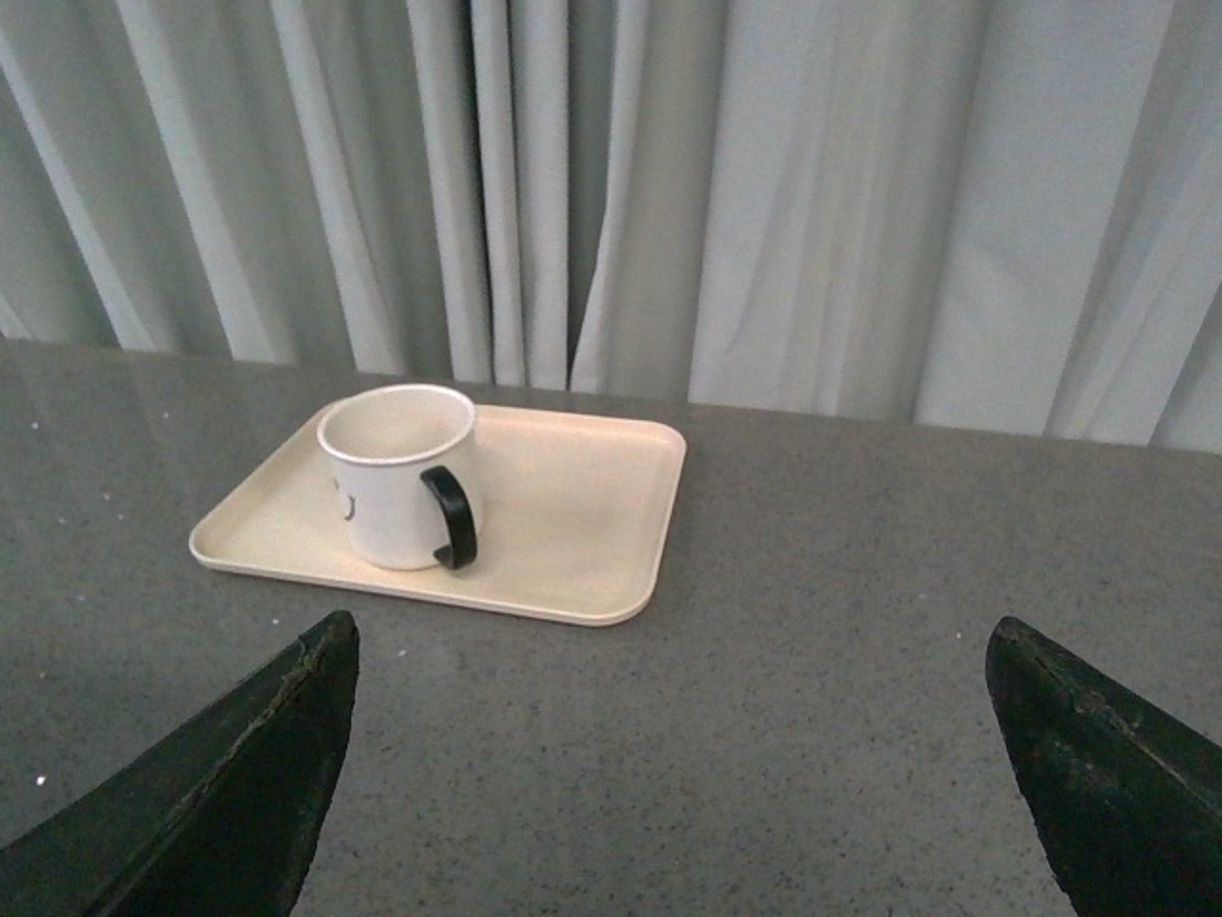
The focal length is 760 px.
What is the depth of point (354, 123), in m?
0.611
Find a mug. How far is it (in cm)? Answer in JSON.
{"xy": [396, 440], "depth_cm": 50.4}
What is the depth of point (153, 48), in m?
0.593
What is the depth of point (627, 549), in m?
0.501
